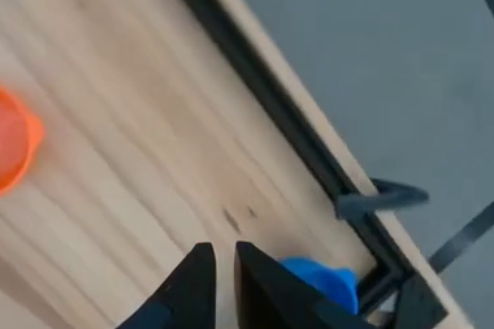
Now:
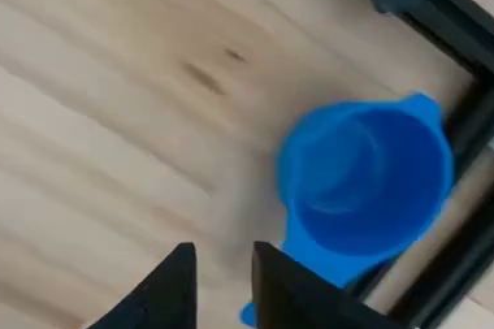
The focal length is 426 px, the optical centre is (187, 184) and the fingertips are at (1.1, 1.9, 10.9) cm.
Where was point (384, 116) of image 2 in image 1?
[327, 275]
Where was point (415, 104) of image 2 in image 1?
[344, 274]
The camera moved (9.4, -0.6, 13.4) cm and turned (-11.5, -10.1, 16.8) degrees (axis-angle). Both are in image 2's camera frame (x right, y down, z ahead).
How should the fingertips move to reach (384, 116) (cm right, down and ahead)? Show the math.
In image 1: (327, 275)
Lens distortion: small
Corrected for the turn = (327, 275) rotated by (11.5, 10.1, -16.8) degrees = (423, 134)
Parallax in x = 423 - 384 = 39 px
Pixels from centre = 423 - 187 = 236 px
Depth = (focal length * move right - pixels from centre * move ahead) / parallax = (426 * 9.4 - 236 * 13.4) / 39 = (4004.4 - 3162.4) / 39 = 842 / 39 = 21.6 cm
Right of the camera = (x - centre x) * depth / focal length = (384 - 187) * 21.6 / 426 = 10.0 cm
Down from the camera = (y - centre y) * depth / focal length = (116 - 184) * 21.6 / 426 = -3.4 cm
From the fingertips = (right, down, depth) - fingertips = (10.0, -3.4, 21.6) - (1.1, 1.9, 10.9) = (8.9, -5.3, 10.7) cm
Would closing now pinch that exact spot? no
